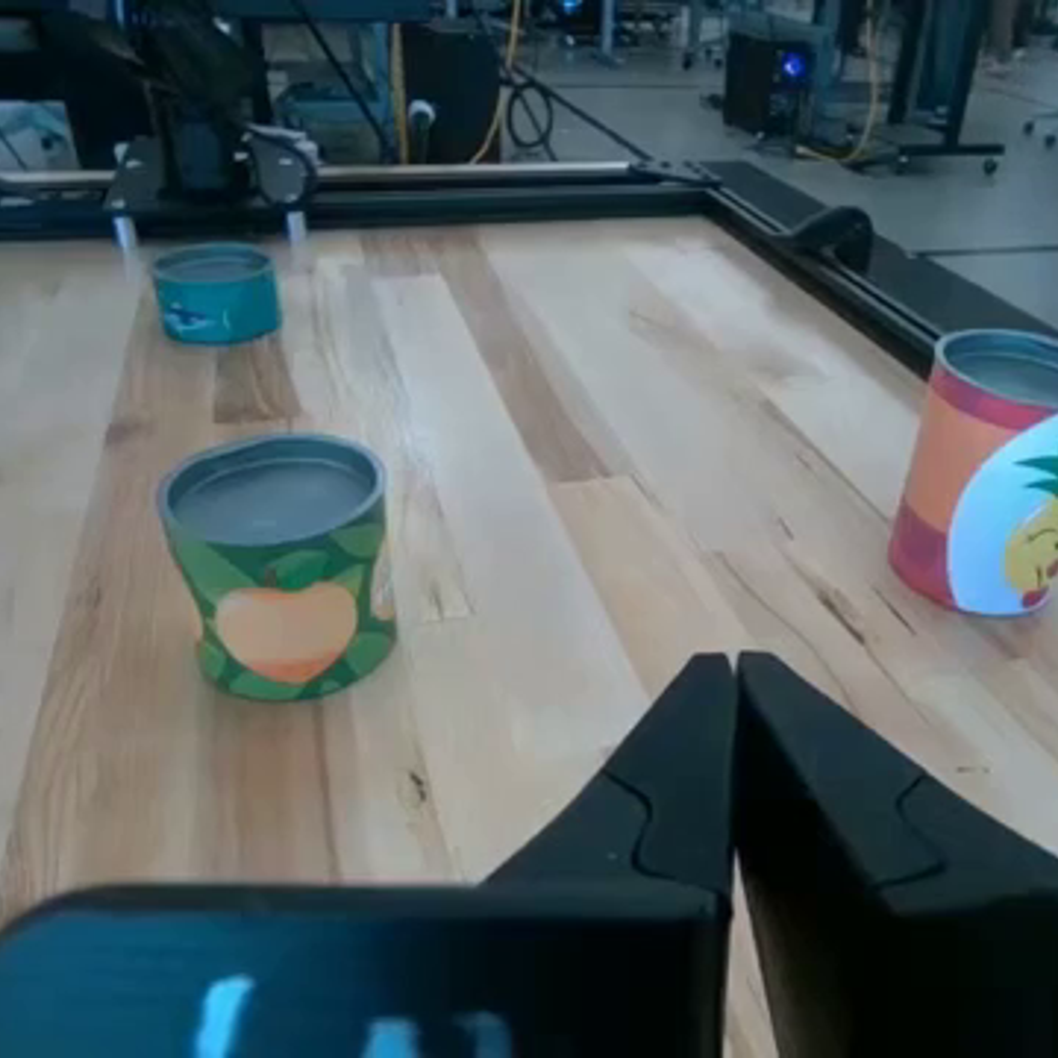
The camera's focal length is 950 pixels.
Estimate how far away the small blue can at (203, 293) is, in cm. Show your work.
Actual size ~ 6.0 cm
Opposite edges: (157, 293), (277, 293)
Apparent size = 277 - 157 = 120 px
Depth = focal length * actual size / apparent size = 950 * 6.0 / 120 = 47.5 cm
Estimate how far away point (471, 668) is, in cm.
30.9
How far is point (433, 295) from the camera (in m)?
0.584
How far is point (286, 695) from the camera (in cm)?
28.9
